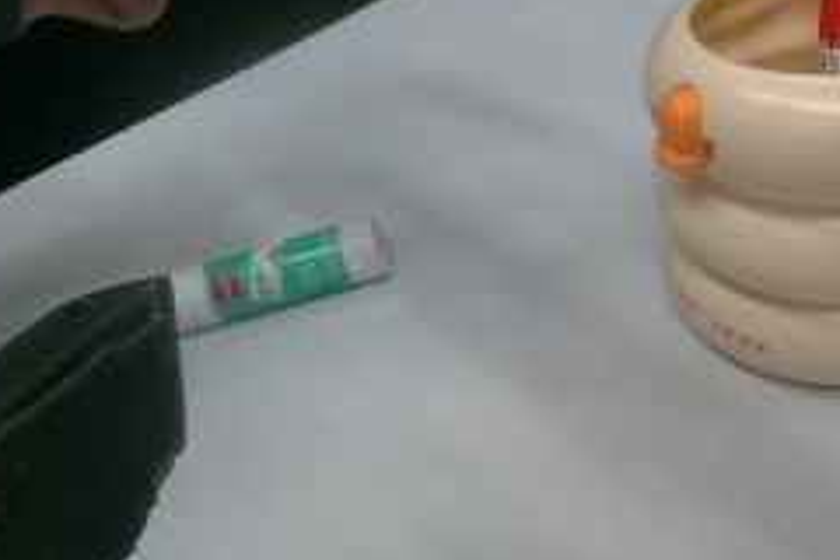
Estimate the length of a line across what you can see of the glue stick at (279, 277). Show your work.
True size ≈ 2.4 cm
Endpoints: (271, 246), (286, 304)
Apparent size = √((286 − 271)² + (304 − 246)²) = 60 px
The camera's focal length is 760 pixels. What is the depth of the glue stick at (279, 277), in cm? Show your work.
Depth = focal length × true size / apparent size = 760 × 2.4 / 60 = 30.4 cm
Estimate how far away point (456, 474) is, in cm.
23.2
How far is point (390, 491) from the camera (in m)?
0.233
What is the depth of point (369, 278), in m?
0.306
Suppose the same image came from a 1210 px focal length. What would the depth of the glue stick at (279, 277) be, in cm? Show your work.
Depth = focal length × true size / apparent size = 1210 × 2.4 / 60 = 48.4 cm
